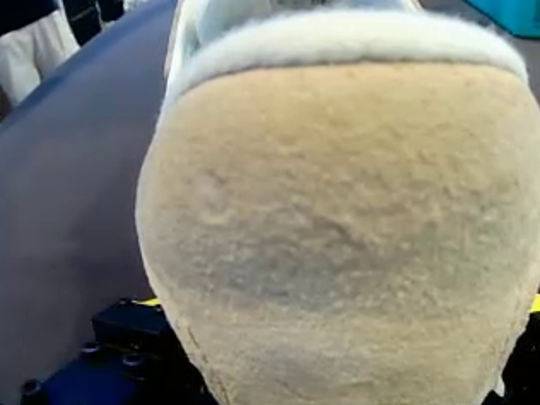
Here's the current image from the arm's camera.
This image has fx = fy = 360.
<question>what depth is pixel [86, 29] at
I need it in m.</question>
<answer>about 2.247 meters</answer>
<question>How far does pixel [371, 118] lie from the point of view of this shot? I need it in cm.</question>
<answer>about 4.5 centimeters</answer>
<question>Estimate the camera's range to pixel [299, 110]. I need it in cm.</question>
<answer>about 4.6 centimeters</answer>
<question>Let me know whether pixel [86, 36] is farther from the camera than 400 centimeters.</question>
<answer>no</answer>
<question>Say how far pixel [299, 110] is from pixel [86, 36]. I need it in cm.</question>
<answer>about 287.7 centimeters</answer>
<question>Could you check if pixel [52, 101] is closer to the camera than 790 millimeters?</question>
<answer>yes</answer>
